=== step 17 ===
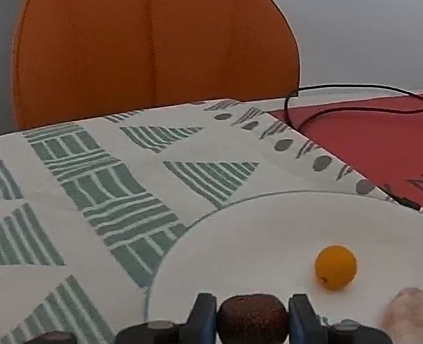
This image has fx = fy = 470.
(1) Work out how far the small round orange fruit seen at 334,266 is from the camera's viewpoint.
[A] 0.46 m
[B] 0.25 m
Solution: B
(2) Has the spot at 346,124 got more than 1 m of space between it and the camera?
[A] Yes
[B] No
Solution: B
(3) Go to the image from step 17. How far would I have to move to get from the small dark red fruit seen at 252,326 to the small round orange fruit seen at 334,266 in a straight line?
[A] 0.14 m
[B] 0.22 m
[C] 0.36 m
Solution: A
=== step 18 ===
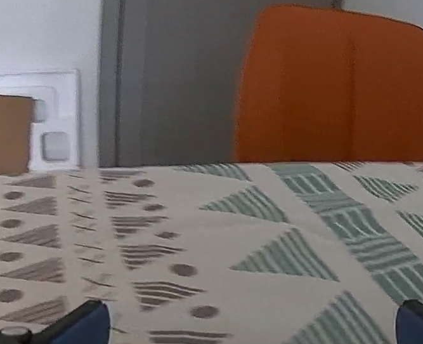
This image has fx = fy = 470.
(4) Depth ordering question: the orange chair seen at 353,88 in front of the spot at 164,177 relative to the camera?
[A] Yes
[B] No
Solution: B
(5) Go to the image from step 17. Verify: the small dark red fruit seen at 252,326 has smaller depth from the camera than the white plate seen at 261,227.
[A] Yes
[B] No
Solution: A
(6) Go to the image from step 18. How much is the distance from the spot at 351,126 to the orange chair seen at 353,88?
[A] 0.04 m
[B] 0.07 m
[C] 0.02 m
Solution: B
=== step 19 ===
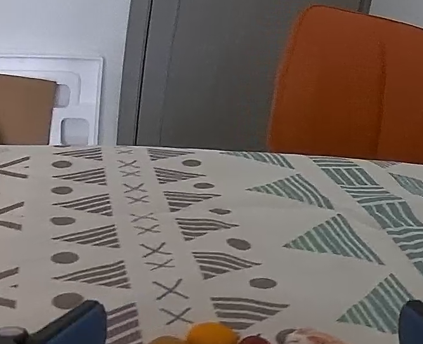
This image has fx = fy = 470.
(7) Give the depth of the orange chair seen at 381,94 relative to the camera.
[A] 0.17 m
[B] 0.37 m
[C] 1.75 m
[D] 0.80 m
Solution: D
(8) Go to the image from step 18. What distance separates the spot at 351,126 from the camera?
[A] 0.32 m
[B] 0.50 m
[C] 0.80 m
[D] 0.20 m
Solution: C
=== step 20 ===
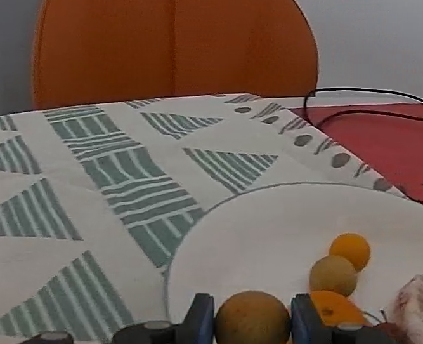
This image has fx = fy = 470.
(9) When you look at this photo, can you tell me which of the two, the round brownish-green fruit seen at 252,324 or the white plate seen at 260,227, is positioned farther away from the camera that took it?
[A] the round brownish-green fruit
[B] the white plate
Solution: B
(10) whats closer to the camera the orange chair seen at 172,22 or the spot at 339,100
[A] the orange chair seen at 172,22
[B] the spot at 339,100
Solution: B
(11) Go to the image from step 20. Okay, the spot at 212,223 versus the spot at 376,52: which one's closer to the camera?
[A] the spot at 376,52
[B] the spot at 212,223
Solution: B
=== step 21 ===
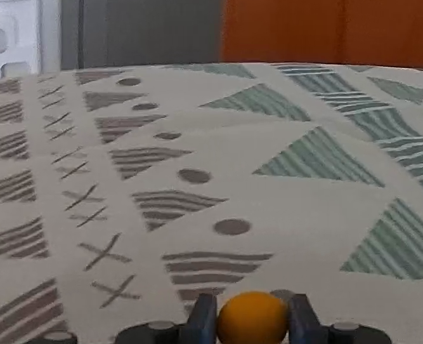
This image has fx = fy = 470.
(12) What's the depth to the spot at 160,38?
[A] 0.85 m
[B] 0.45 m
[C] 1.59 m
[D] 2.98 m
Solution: C
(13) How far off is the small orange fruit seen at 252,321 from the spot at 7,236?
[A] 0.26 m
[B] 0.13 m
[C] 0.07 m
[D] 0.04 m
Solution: B
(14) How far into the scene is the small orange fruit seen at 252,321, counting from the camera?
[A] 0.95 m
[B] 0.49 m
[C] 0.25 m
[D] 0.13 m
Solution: D
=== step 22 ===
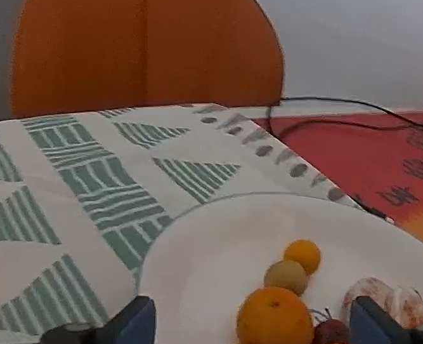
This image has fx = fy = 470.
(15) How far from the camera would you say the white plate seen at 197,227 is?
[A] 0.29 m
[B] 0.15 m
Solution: A
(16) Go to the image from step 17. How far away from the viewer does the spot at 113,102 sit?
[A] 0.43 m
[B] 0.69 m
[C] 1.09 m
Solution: B
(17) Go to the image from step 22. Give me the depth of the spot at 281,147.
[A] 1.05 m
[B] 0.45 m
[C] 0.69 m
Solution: B
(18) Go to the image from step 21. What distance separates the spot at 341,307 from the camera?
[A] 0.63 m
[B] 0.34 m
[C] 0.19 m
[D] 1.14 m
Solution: C
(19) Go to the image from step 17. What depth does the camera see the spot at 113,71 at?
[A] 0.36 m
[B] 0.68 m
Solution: B
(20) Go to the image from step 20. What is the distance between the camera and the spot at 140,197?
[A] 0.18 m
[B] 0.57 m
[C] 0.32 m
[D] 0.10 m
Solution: C
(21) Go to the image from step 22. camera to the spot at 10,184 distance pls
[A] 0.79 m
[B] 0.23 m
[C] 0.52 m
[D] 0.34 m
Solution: D
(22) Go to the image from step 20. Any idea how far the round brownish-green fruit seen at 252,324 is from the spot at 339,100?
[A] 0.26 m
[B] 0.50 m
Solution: B
